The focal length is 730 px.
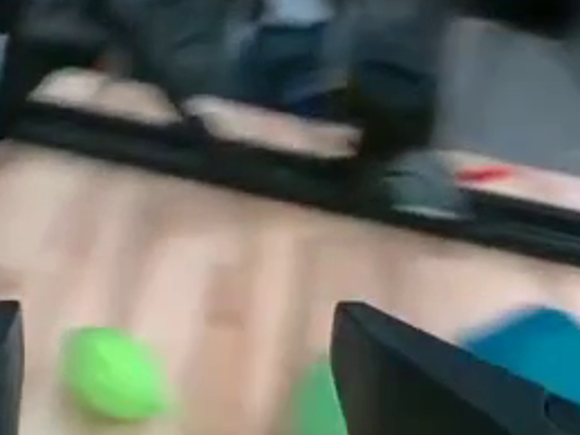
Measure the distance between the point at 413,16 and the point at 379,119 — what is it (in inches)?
3.55

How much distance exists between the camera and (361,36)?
0.659 m

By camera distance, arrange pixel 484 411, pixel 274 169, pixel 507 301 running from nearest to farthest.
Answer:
pixel 484 411
pixel 507 301
pixel 274 169

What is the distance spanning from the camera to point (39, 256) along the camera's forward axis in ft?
1.817

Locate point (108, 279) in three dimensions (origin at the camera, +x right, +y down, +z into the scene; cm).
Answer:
(-14.2, 4.8, 55.5)

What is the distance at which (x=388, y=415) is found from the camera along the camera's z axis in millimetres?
99

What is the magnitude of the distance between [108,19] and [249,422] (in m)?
0.365

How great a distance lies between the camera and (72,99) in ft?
2.510

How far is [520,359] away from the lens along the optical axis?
0.550 m

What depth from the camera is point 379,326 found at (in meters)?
0.104

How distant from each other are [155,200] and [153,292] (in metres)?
0.130

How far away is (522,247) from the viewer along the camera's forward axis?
2.383ft

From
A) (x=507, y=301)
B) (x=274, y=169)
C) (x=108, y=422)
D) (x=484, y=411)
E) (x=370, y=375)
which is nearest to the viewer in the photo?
(x=484, y=411)

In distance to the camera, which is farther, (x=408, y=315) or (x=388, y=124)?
(x=388, y=124)

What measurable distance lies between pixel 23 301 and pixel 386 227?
1.157 ft

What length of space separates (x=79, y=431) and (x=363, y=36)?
413 mm

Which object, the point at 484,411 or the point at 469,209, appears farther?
the point at 469,209

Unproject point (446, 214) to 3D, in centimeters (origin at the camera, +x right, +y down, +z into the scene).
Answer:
(13.7, -0.3, 71.3)

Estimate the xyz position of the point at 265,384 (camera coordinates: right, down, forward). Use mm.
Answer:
(-19, 114, 507)

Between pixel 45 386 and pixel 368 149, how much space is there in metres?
0.373

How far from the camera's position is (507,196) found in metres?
0.782

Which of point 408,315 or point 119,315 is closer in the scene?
point 119,315

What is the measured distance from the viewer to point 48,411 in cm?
43.7
